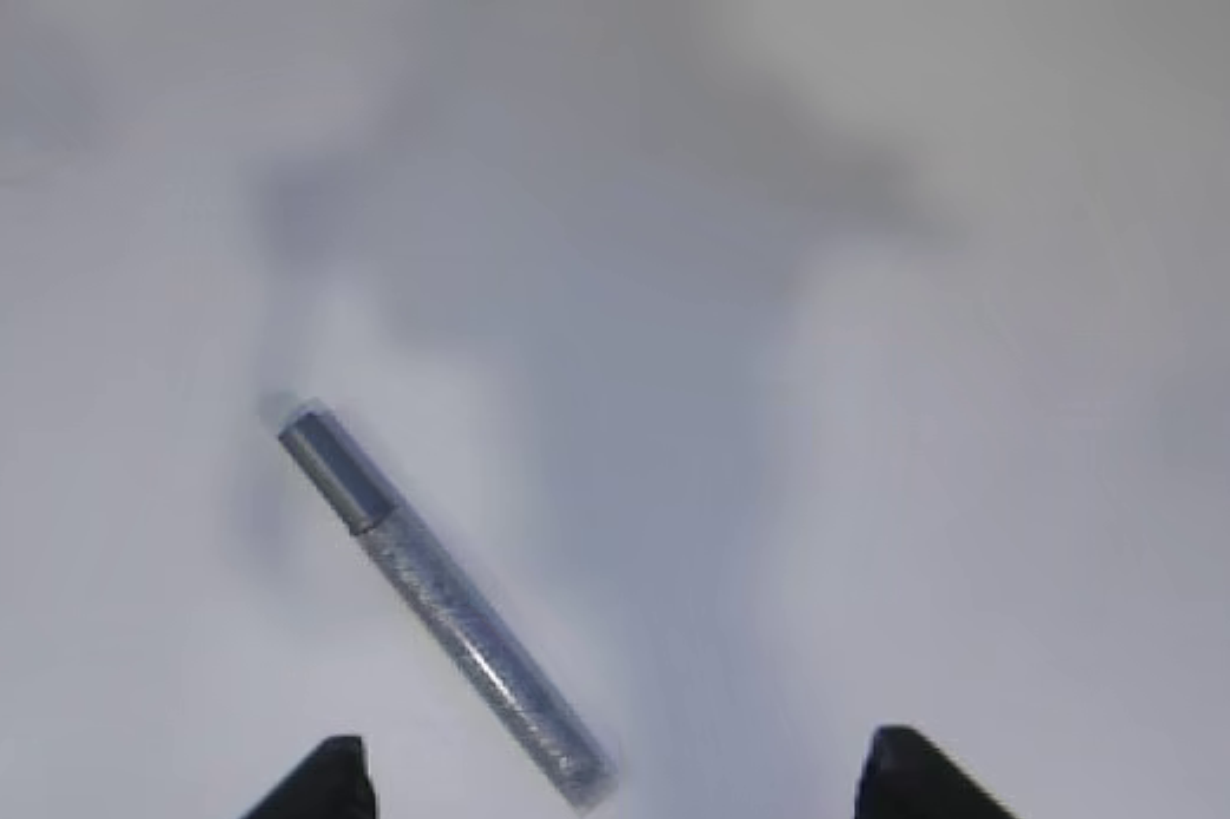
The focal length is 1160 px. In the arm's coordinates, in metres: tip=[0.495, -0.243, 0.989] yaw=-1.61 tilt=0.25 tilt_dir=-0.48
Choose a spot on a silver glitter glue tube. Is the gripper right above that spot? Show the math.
Silver glitter glue tube: at (352, 485)
Going straight down, the gripper lands at: (518, 475)
Error right in the picture ≈ -0.043 m
Error up in the picture ≈ 0.000 m
Picture right, in the arm's axes = (cos(yaw), sin(yaw)) = (cos(-1.61), sin(-1.61)) = (-0.039, -0.999)
Picture up, in the arm's axes = (-sin(yaw), cos(yaw)) = (0.999, -0.039)
Move = error right · picture right + error up · picture up = -0.043 · (-0.039, -0.999) + 0.000 · (0.999, -0.039) = (0.002, 0.043) m
Target = tip + move = (0.495, -0.243) + (0.002, 0.043) = (0.497, -0.200) m
Distance to move = √(0.002² + 0.043²) = 0.043 m
Lined up (within 0.02 m)? 0.043 ≥ 0.02, so no
